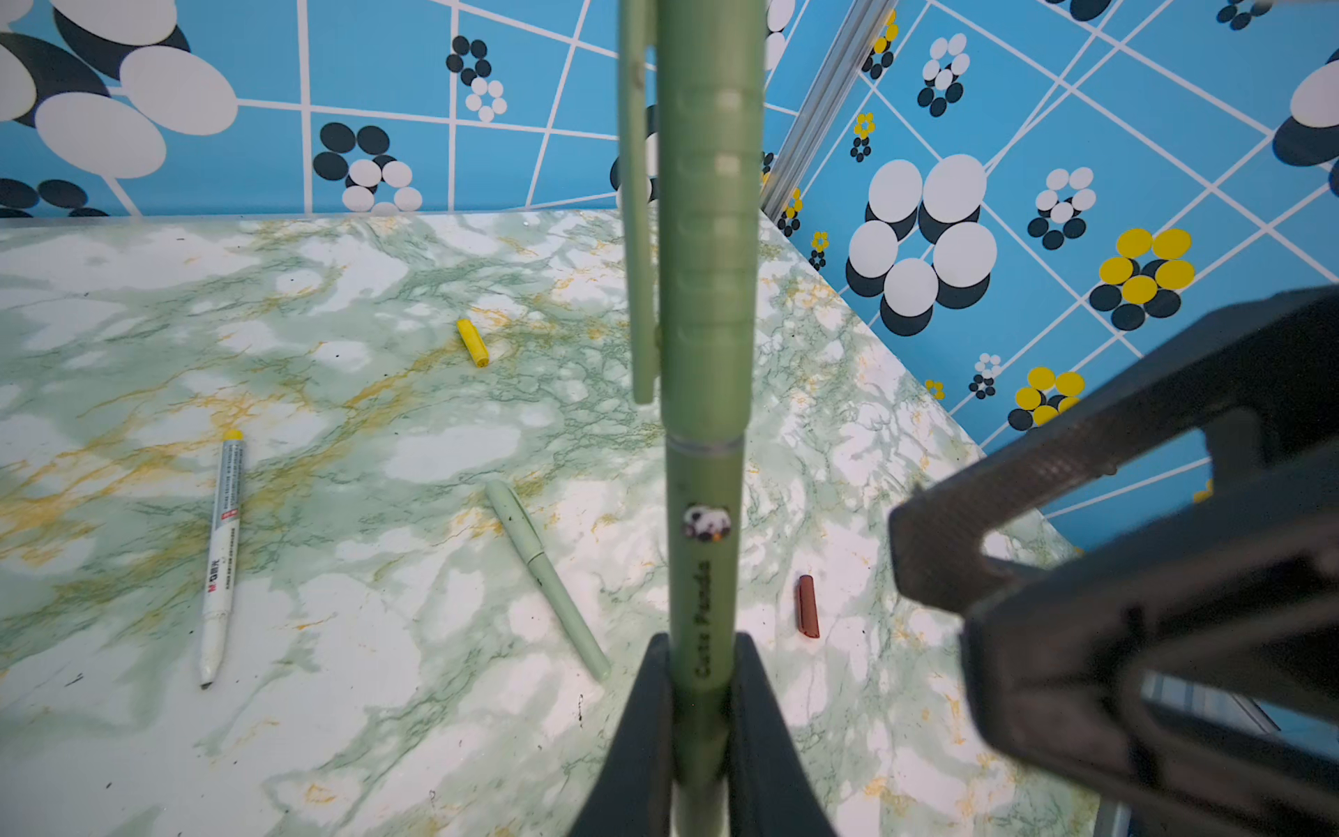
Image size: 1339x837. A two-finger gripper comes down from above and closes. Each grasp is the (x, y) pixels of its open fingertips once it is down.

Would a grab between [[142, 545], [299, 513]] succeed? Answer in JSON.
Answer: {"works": true}

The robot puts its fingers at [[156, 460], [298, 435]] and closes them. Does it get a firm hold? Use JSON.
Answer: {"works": false, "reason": "off_balance"}

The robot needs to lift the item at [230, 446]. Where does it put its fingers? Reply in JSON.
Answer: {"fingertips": [[178, 552], [268, 535]]}

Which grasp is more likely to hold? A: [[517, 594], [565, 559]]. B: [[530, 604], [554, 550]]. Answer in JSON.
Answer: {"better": "A", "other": "slips"}

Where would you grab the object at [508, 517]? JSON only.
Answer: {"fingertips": [[517, 592], [565, 561]]}

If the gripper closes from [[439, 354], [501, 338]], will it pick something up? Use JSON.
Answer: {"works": true}

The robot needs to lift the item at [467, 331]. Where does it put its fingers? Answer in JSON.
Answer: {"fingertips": [[452, 310], [493, 384]]}

